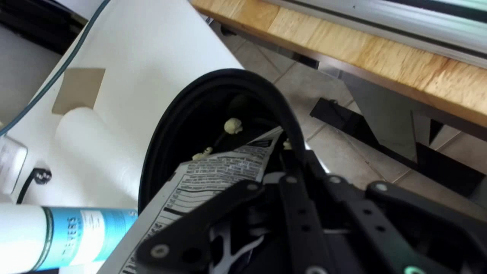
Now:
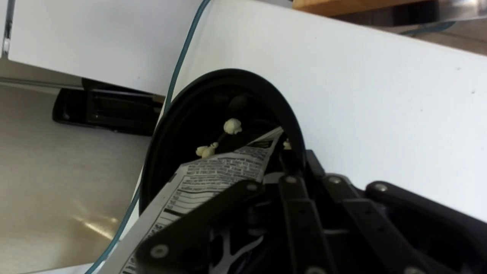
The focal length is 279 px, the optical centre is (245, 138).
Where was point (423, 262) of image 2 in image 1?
on the gripper
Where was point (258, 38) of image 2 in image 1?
[164, 13]
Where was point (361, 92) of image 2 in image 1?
[199, 69]
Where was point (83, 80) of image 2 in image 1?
out of view
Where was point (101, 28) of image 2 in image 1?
out of view
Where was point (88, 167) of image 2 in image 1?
out of view
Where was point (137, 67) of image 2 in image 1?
out of view
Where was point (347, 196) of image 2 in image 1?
on the gripper
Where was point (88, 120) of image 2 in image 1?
out of view
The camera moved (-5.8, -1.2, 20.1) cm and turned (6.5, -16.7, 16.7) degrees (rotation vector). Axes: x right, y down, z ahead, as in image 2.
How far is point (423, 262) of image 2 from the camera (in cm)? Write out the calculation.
In image 1: it moves with the camera, so can't triangulate
Depth ≈ 7.3 cm
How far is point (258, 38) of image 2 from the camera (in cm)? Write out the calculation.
In image 1: (164, 13)
Lens distortion: small
Corrected for the turn = (164, 13) rotated by (-6.5, 16.7, -16.7) degrees = (223, 69)
Disparity in x = 223 − 258 = -35 px
Pixels from centre = 223 − 245 = -22 px
Depth = (focal length × move right − pixels from centre × move ahead) / disparity = (279 × (-5.8) − (-22) × 20.1) / (-35) = (-1618.2 − (-442.2)) / (-35) = -1176 / (-35) = 33.6 cm
